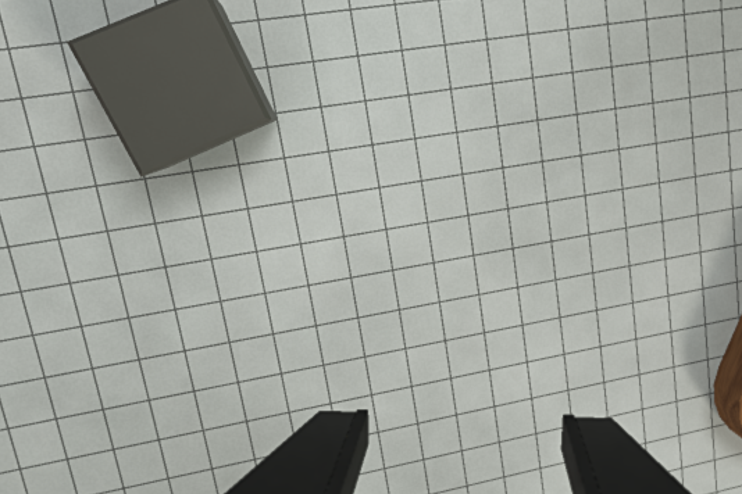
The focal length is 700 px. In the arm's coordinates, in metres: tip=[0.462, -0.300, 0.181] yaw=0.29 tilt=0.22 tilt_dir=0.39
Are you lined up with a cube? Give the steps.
Cube: pixel (174, 81)
Spot straight below the gripper: (387, 272)
Error right in the image ≈ -0.059 m
Error up in the image ≈ 0.059 m
Image right, in the arm's axes = (cos(yaw), sin(yaw)) = (cos(0.29), sin(0.29)) = (0.958, 0.286)
Image up, in the arm's axes = (-sin(yaw), cos(yaw)) = (-0.286, 0.958)
Move = error right × image right + error up × image up = -0.059 × (0.958, 0.286) + 0.059 × (-0.286, 0.958) = (-0.073, 0.040) m
Goal = tip + move = (0.462, -0.300) + (-0.073, 0.040) = (0.389, -0.260) m
Distance to move = √((-0.073)² + 0.040²) = 0.083 m
Lined up (within 0.02 m)? 0.083 ≥ 0.02, so no
